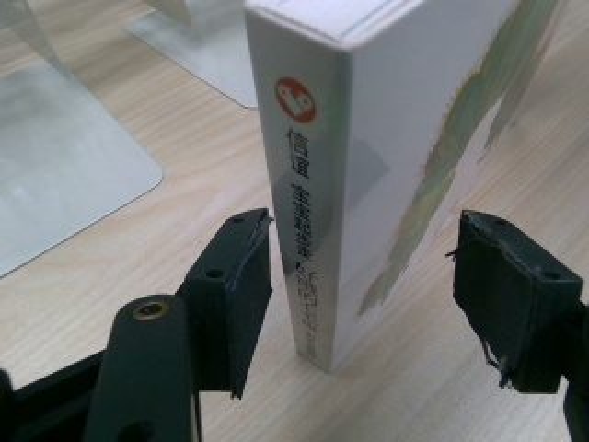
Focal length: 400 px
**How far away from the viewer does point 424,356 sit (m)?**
around 0.147 m

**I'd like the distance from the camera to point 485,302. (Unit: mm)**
around 84 mm

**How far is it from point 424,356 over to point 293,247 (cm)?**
around 9.0 cm

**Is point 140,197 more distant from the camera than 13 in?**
nope

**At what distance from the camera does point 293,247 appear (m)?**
around 0.087 m

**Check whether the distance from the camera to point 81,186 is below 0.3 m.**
yep

